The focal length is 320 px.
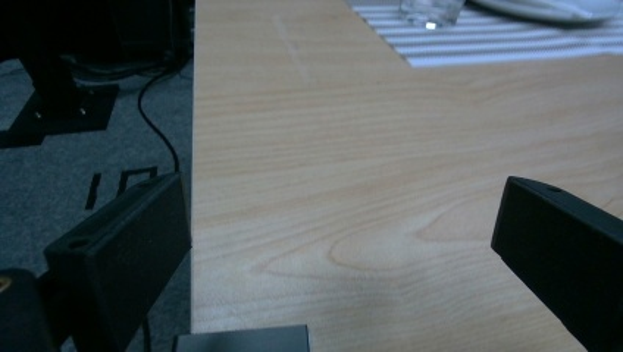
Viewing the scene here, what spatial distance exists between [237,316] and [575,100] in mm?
287

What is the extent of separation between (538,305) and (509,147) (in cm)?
10.6

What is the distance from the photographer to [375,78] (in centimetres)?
25.2

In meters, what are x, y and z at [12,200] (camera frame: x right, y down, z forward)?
(-0.895, 0.071, 0.947)

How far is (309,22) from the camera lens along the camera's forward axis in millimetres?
330

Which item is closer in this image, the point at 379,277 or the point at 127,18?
the point at 379,277

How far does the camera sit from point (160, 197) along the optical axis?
3.09 inches

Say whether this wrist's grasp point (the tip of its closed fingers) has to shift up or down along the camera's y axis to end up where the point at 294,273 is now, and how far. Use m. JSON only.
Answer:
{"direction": "down", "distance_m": 0.033}

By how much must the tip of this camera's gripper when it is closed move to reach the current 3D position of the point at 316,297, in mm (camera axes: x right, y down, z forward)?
(-8, 40, 12)

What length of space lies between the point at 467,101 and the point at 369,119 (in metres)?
0.083

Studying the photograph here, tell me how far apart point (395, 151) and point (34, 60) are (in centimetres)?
142.9

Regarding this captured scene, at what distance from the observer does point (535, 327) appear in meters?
0.121

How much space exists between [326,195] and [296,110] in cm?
7.7

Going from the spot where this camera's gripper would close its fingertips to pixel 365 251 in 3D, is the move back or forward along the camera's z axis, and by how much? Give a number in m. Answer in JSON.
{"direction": "forward", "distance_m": 0.028}

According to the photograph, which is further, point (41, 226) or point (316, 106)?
point (41, 226)

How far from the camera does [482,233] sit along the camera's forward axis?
0.151m

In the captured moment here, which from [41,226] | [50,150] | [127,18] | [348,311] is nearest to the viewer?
[348,311]

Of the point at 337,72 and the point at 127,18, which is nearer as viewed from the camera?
the point at 337,72

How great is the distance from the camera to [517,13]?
361 mm

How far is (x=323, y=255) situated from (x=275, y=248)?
0.021 meters

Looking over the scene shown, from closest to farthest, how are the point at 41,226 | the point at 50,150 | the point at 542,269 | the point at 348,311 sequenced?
the point at 542,269 < the point at 348,311 < the point at 41,226 < the point at 50,150

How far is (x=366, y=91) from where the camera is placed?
0.777ft

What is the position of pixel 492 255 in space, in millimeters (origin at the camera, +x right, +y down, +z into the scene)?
(81, 36, 142)

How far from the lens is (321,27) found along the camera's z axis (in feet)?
1.060

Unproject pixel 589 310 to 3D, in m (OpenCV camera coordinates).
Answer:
(0.058, 0.028, 0.066)

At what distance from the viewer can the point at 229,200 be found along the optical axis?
0.518 feet

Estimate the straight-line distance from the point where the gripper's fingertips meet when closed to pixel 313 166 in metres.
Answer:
0.066
